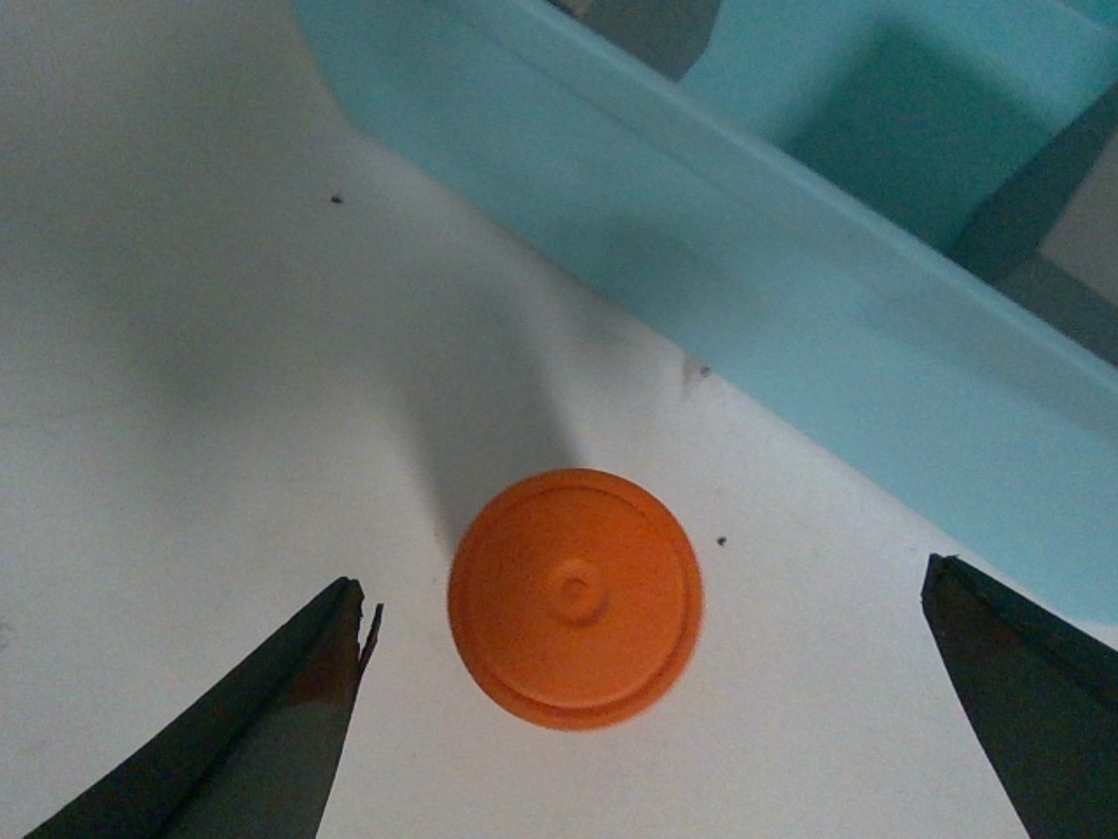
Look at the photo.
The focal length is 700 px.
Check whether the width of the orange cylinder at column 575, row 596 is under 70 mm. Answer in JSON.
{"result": true}
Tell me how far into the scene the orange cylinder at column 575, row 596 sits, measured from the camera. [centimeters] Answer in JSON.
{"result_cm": 12.4}
